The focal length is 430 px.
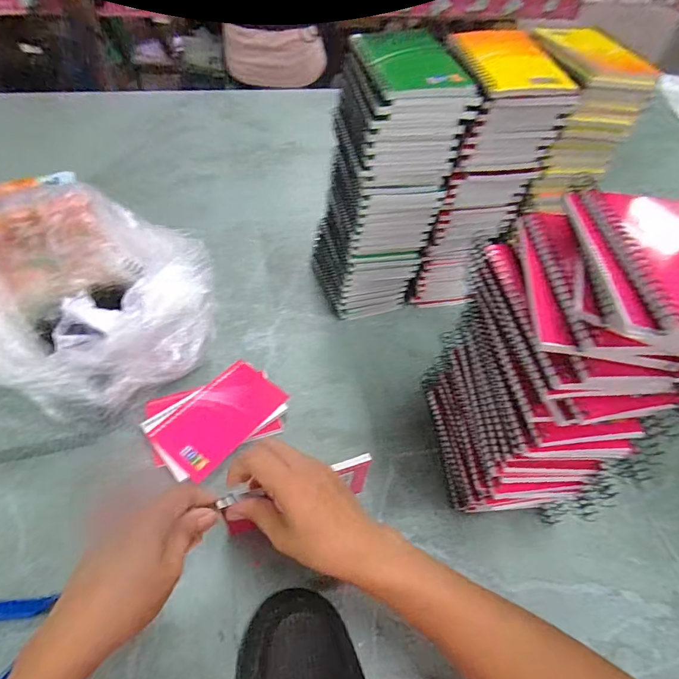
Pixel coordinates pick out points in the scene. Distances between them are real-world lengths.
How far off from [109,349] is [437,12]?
2.102m

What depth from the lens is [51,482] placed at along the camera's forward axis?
16.56 inches

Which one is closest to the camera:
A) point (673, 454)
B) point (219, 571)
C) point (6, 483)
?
point (219, 571)

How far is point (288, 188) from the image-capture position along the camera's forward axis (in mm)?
797

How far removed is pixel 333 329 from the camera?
0.564 meters

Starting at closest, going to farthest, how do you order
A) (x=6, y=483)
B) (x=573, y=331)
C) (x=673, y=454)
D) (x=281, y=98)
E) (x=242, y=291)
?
1. (x=573, y=331)
2. (x=6, y=483)
3. (x=673, y=454)
4. (x=242, y=291)
5. (x=281, y=98)

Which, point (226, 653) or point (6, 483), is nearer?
point (226, 653)

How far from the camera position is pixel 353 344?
1.816ft

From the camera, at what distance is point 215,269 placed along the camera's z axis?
61.5 cm

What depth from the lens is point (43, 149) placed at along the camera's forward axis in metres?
0.864

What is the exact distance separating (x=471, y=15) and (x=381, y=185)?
217.2 centimetres

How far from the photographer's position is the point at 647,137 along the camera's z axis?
1074 mm

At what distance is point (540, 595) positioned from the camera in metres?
0.378

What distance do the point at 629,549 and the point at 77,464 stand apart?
0.548 m

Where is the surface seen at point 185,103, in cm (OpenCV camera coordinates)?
(-35.5, -54.4, 101.5)

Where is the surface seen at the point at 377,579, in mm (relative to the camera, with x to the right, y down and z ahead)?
(26, 163, 288)

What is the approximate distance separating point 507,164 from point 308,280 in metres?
0.295

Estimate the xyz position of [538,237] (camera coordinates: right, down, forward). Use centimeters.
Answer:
(14.0, -7.2, 30.2)

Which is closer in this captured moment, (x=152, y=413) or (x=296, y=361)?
(x=152, y=413)

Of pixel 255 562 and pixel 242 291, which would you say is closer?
pixel 255 562

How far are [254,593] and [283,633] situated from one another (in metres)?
0.052

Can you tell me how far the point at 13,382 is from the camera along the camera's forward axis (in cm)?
43.0

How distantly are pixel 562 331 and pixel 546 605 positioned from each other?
0.274 m
